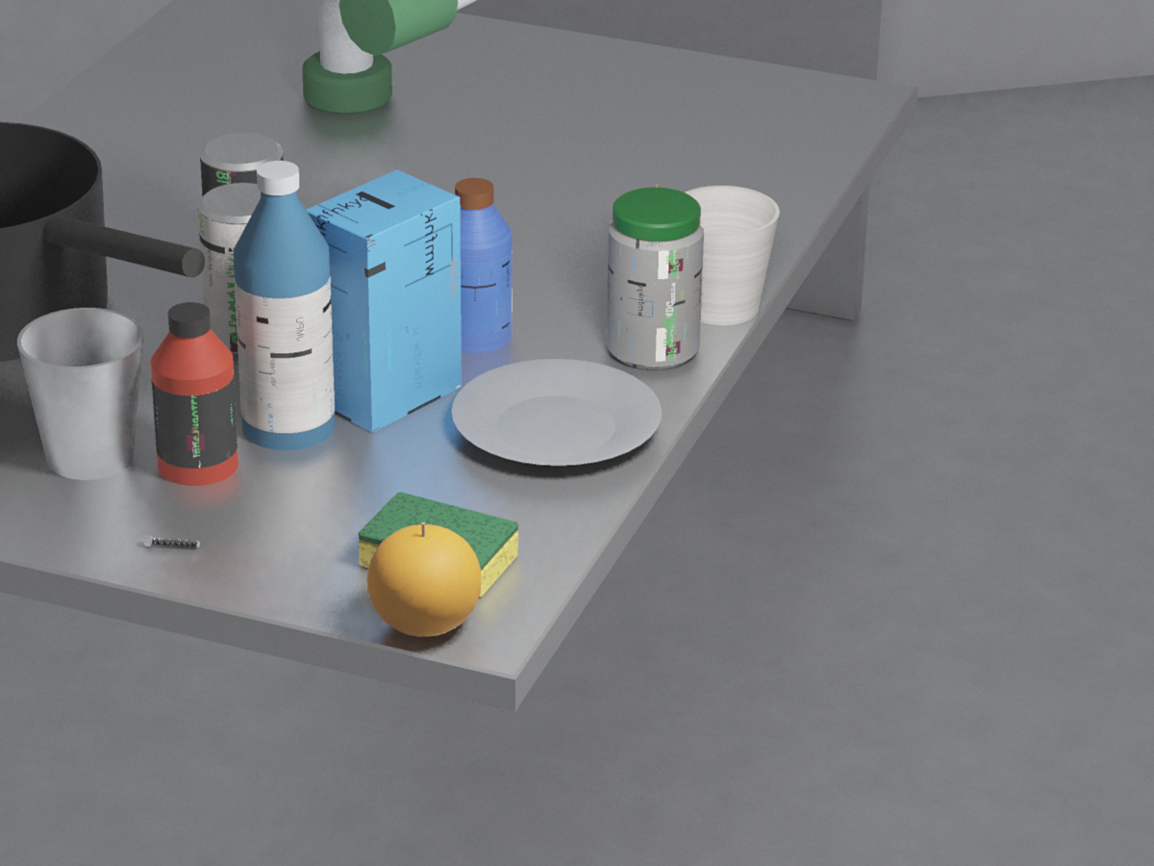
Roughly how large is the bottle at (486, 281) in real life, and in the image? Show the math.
Physical span ≈ 13.9 cm
Edge pixels: (482, 178), (489, 351)
Span in the image = √((489 − 482)² + (351 − 178)²) = 173 px
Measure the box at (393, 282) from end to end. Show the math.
Physical span ≈ 17.9 cm
Edge pixels: (379, 178), (412, 412)
Span in the image = √((412 − 379)² + (412 − 178)²) = 236 px
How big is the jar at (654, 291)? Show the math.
Physical span ≈ 14.0 cm
Edge pixels: (653, 369), (656, 188)
Span in the image = √((656 − 653)² + (369 − 188)²) = 181 px
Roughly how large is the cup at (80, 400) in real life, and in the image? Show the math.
Physical span ≈ 12.7 cm
Edge pixels: (80, 308), (80, 479)
Span in the image = 479 − 308 = 171 px
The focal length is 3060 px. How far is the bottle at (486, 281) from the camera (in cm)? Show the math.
Depth = focal length × physical span ÷ span in the image = 3060 × 13.9 ÷ 173 = 245.9 cm
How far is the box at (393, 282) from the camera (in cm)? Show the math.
Depth = focal length × physical span ÷ span in the image = 3060 × 17.9 ÷ 236 = 232.1 cm
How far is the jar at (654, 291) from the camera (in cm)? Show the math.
Depth = focal length × physical span ÷ span in the image = 3060 × 14.0 ÷ 181 = 236.7 cm
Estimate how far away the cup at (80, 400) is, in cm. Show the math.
Depth = focal length × physical span ÷ span in the image = 3060 × 12.7 ÷ 171 = 227.3 cm
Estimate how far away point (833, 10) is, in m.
4.120
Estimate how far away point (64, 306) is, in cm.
239.4
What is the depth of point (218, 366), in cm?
219.5
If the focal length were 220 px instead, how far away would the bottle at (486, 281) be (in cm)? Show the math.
Depth = focal length × physical span ÷ span in the image = 220 × 13.9 ÷ 173 = 17.7 cm
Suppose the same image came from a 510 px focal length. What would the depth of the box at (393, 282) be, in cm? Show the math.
Depth = focal length × physical span ÷ span in the image = 510 × 17.9 ÷ 236 = 38.7 cm
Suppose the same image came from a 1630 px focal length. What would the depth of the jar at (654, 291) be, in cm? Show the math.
Depth = focal length × physical span ÷ span in the image = 1630 × 14.0 ÷ 181 = 126.1 cm
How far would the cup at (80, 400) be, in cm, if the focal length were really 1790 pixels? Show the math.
Depth = focal length × physical span ÷ span in the image = 1790 × 12.7 ÷ 171 = 132.9 cm
